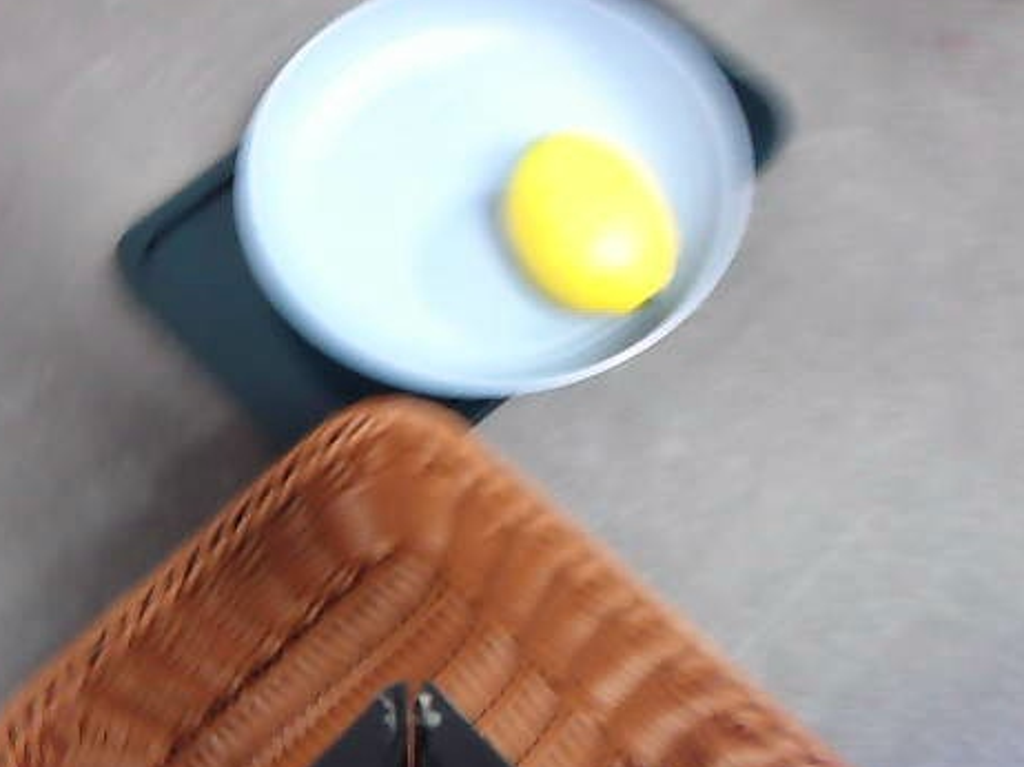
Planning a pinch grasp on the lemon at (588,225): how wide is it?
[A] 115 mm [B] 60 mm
B
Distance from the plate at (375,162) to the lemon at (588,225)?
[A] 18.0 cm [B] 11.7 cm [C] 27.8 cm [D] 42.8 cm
B
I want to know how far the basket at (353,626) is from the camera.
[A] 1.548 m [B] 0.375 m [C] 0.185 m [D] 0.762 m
B
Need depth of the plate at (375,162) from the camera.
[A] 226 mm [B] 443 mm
B
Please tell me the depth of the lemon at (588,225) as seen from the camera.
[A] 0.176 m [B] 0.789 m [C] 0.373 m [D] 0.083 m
C
